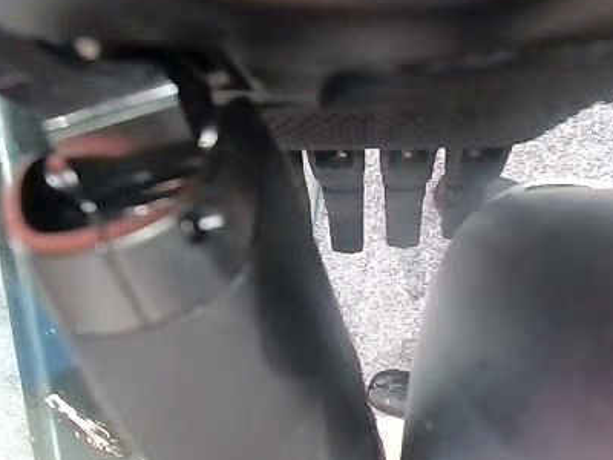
Let me know the depth of pixel [135, 239].
A) 5 centimeters
B) 3 centimeters
-> A
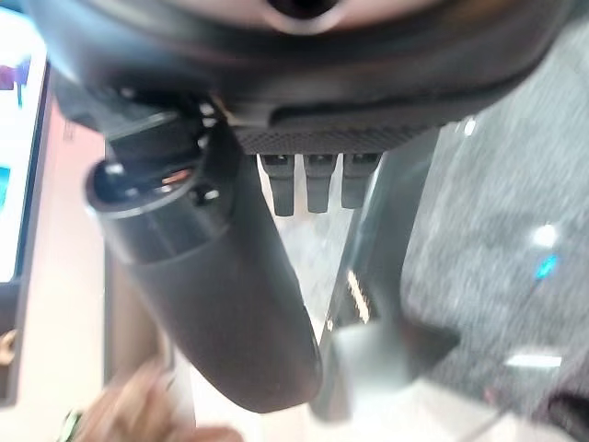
Let me know the depth of pixel [272, 137].
A) 11 centimeters
B) 7 centimeters
C) 5 centimeters
-> B
